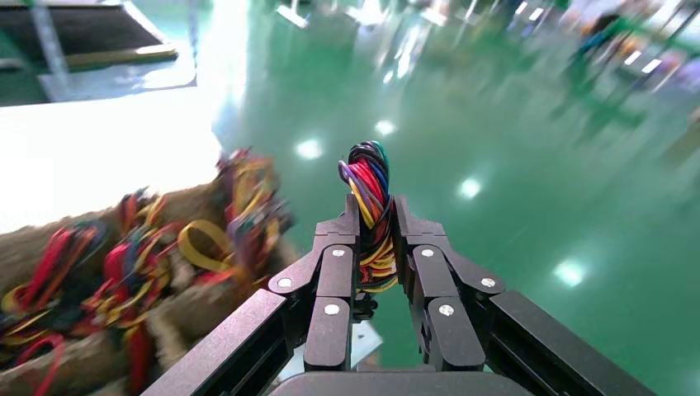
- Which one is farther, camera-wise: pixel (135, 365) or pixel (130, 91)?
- pixel (130, 91)
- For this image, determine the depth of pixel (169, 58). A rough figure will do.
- 152 cm
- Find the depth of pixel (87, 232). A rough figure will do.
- 30 cm
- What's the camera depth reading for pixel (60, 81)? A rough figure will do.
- 118 cm
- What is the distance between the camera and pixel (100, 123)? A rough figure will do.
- 81 cm
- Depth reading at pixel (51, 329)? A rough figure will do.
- 28 cm
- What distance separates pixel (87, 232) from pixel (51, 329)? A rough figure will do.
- 8 cm
